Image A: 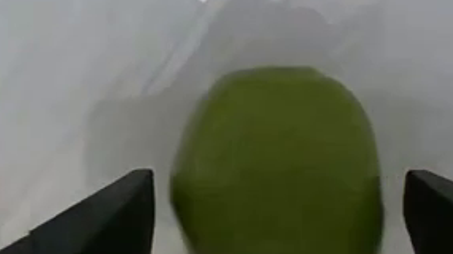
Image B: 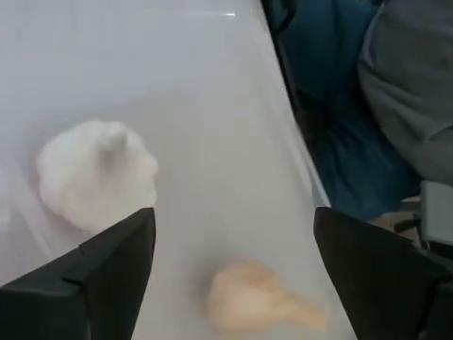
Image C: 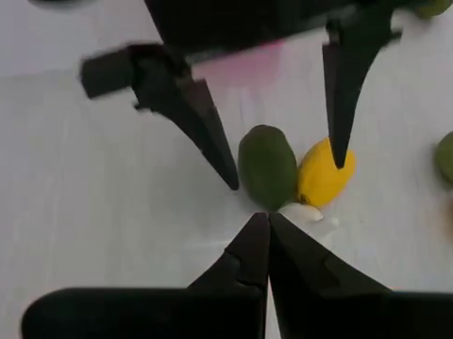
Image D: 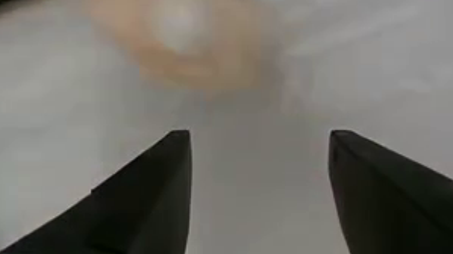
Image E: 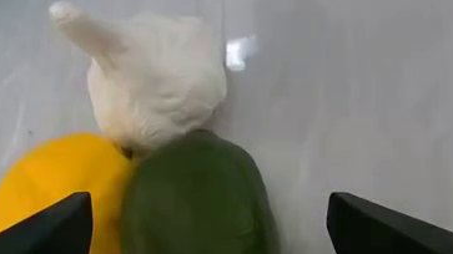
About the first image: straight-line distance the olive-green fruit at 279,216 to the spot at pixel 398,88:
6 cm
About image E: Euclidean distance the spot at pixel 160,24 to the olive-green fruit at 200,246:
8 cm
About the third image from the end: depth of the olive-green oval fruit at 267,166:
25 cm
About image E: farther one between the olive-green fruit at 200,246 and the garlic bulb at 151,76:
The garlic bulb
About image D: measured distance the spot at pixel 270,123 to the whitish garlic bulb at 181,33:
5 cm
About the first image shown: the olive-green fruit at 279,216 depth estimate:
9 cm
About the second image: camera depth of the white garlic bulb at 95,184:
16 cm
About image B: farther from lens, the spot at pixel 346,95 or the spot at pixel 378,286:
The spot at pixel 346,95
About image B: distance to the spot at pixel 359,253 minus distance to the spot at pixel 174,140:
-12 cm
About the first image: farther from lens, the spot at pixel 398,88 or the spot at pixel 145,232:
The spot at pixel 398,88
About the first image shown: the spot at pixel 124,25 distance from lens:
13 cm
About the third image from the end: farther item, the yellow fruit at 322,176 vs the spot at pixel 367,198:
The spot at pixel 367,198
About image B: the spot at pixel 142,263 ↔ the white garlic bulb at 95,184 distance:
8 cm
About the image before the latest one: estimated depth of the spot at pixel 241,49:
18 cm
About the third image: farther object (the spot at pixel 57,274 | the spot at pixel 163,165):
The spot at pixel 163,165
